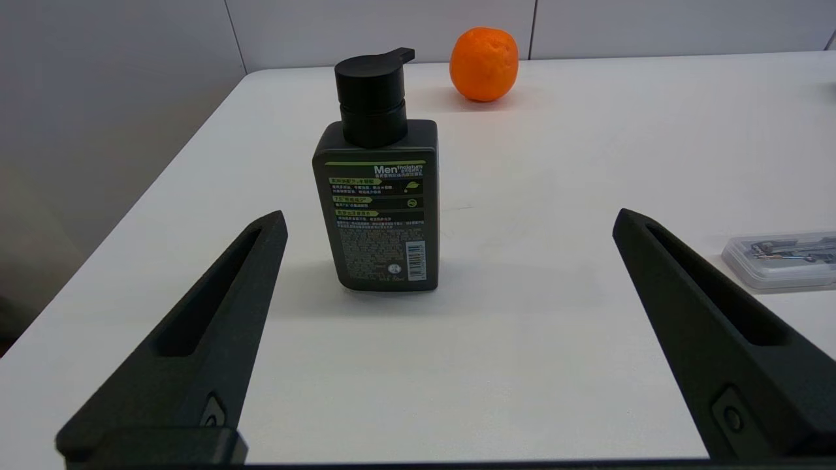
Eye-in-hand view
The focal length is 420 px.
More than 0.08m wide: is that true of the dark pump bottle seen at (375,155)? nope
